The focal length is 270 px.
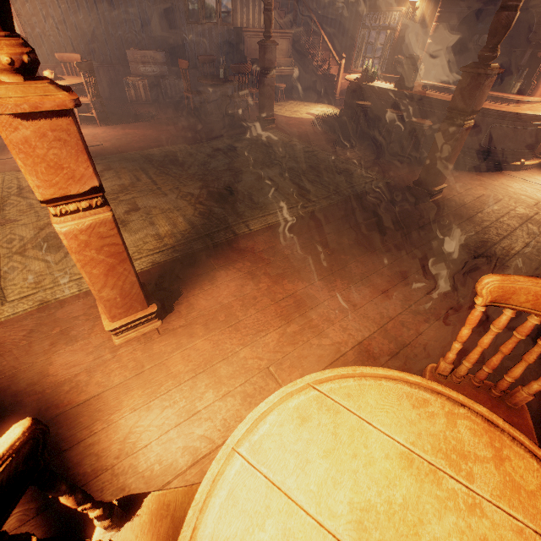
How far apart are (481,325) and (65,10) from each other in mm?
11416

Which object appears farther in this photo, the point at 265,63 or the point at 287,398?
the point at 265,63

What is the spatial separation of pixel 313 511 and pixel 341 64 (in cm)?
1075

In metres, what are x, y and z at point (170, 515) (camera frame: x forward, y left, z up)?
(1.03, 0.38, -0.94)

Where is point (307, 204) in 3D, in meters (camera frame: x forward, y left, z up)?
(3.90, -0.53, 0.96)

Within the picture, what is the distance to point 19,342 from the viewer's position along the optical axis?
2117 mm

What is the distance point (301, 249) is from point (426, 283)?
53.6 inches

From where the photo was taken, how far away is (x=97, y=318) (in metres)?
2.32

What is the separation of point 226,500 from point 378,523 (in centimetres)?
47

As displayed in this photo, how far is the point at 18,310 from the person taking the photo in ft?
7.61

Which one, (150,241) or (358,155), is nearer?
(150,241)

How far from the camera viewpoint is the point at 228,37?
28.0 ft

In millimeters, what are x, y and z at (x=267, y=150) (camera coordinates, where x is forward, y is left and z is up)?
(5512, 60, 2454)

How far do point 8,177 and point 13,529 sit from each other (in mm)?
4802

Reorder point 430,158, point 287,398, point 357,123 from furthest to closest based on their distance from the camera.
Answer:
point 357,123, point 430,158, point 287,398

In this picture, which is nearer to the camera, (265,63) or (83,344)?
(83,344)

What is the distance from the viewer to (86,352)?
208 cm

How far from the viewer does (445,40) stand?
23.7ft

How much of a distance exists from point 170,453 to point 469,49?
10.3 m

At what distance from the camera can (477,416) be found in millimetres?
1076

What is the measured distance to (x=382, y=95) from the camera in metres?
6.36

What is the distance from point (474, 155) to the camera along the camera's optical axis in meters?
5.43

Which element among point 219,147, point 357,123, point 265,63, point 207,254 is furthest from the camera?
point 357,123
